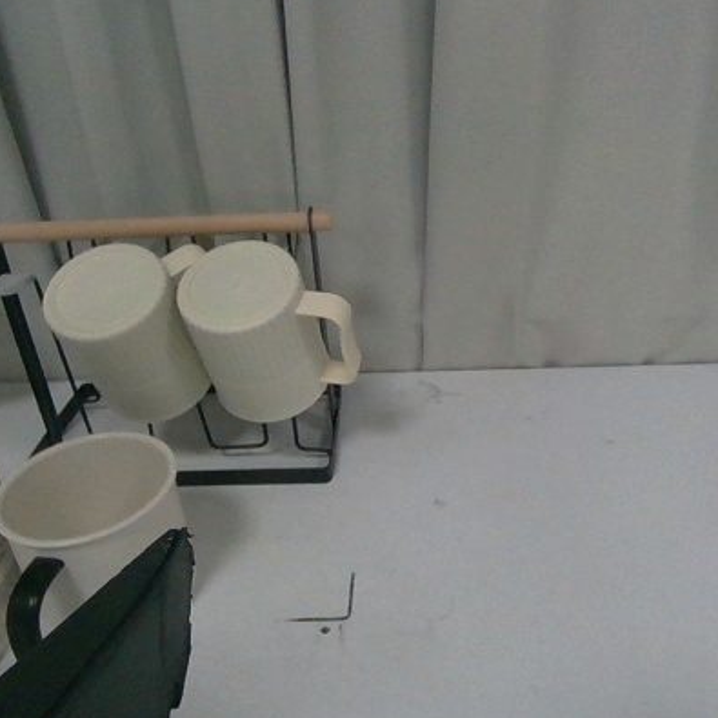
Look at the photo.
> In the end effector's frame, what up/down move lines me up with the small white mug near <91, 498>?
In the gripper's frame, the vertical correction needed to align with the small white mug near <91, 498> is 21.8 centimeters down.
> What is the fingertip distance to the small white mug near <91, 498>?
Distance from the claw tips to the small white mug near <91, 498> is estimated at 39.5 centimeters.
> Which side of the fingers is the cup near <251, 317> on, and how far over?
The left/right displacement of the cup near <251, 317> relative to the tool tip is 9.6 centimeters to the left.
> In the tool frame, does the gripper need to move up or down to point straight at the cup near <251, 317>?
In the gripper frame, the vertical direction toward the cup near <251, 317> is down.
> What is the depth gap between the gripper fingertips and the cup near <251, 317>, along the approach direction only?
The forward offset of the cup near <251, 317> from the gripper's fingertips along the gripper's pointing direction is 30.4 centimeters.
